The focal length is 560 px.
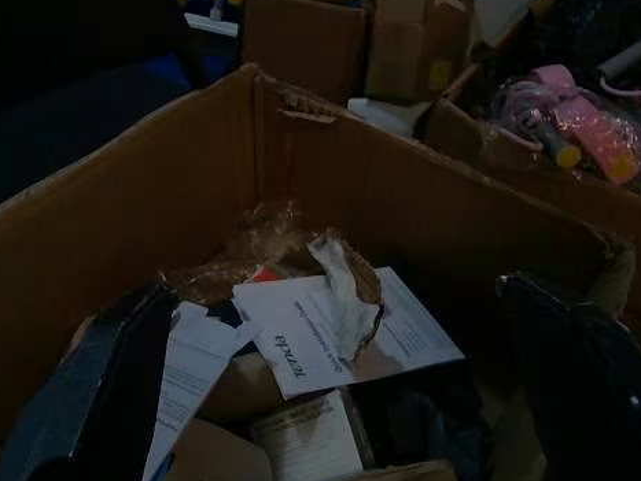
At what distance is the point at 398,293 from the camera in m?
0.445

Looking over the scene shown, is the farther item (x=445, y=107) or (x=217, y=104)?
(x=445, y=107)

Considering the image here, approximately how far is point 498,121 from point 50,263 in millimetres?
667

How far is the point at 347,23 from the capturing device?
1.057 meters

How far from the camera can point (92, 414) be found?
0.233ft

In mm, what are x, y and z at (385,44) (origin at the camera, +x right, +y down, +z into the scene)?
(124, -374, 1066)

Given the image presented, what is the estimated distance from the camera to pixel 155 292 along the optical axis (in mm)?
99

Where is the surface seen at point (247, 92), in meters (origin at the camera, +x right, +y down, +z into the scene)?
(-0.059, -0.123, 0.458)

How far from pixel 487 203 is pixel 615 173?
0.463 metres

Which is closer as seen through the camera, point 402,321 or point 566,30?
point 402,321

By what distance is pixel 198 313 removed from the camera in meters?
0.377

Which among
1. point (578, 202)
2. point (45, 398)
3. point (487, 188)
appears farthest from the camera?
point (578, 202)

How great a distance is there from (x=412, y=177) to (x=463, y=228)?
53mm

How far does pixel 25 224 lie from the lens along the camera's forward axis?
0.335 meters

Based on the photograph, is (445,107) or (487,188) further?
(445,107)

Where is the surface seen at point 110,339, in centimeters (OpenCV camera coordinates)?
(-3.1, 1.5, 8.3)

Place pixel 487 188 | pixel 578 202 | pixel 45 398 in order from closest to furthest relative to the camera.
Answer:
pixel 45 398 → pixel 487 188 → pixel 578 202

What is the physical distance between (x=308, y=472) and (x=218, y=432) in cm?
5.8

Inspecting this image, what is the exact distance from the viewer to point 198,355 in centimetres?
33.5

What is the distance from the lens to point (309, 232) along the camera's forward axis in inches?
20.25

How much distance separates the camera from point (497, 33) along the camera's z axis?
116.1 centimetres

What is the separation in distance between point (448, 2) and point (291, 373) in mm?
924

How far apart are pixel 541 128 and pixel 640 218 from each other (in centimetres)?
17.4
